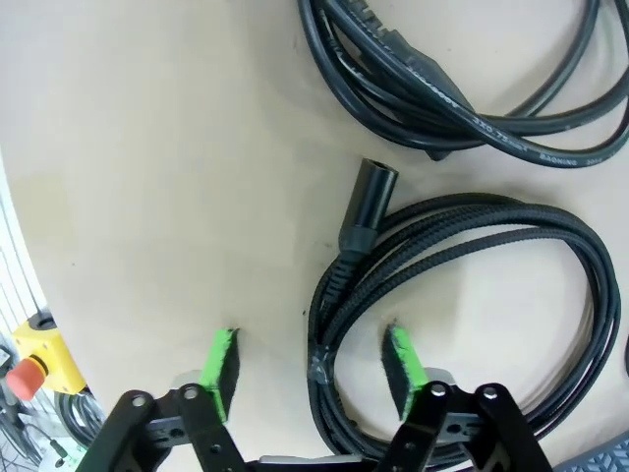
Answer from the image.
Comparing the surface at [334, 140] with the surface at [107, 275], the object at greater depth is the surface at [107, 275].
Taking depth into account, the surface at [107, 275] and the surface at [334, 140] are 12.0 cm apart.
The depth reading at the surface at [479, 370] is 16.0 cm.
